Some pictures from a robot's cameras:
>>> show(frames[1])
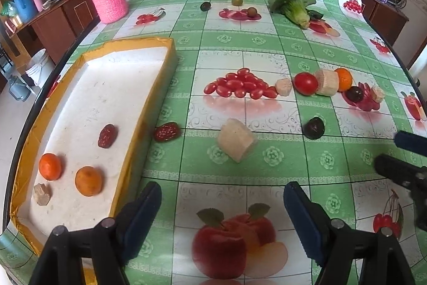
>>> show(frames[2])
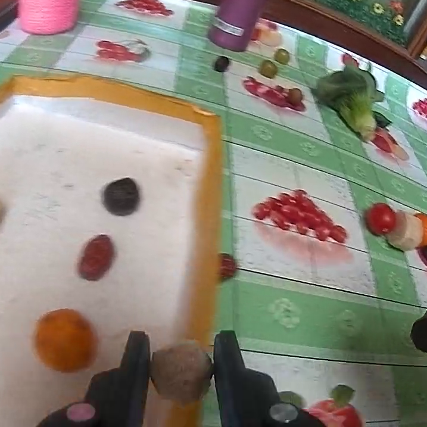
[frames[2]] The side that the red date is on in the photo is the left.
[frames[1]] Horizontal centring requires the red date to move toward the right.
